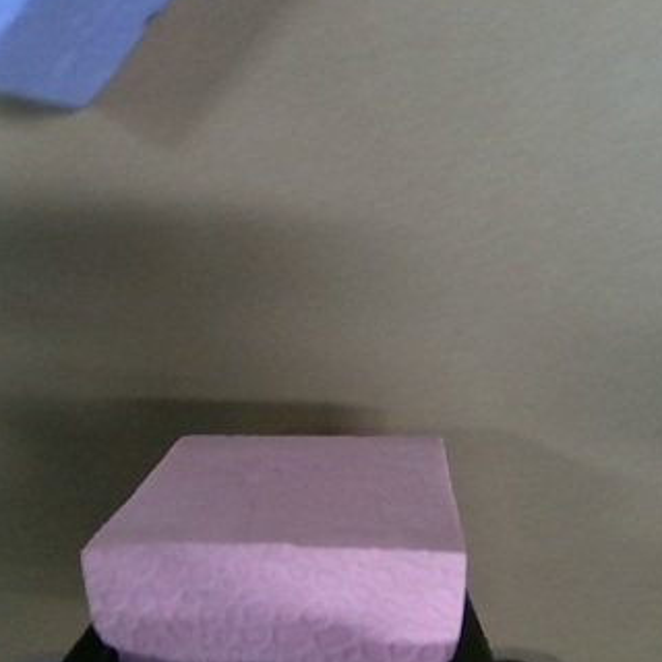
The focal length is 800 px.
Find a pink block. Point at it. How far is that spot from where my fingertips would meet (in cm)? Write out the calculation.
Where the fingertips would meet: at (293, 600), depth ≈ 16.4 cm
Pink block: at (274, 584), depth ≈ 11.8 cm
Ahead = object depth - fingertip depth = 11.8 - 16.4 = -4.6 cm
Right of the fingertips ≈ 0.0 cm
Down from the fingertips ≈ -1.9 cm
Distance = √(ahead² + right² + down²) = √((-4.6)² + 0.0² + (-1.9)²) = 5.0 cm
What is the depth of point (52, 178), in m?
0.219
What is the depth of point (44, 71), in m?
0.172
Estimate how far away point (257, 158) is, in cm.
21.1
